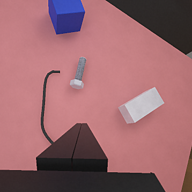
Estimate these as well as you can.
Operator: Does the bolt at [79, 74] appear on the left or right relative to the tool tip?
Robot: left
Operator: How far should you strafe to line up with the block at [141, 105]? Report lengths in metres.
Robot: 0.120m to the right
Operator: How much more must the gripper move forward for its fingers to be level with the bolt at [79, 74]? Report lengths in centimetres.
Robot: 13.4cm
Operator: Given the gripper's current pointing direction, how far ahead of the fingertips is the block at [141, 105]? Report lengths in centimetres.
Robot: 12.7cm
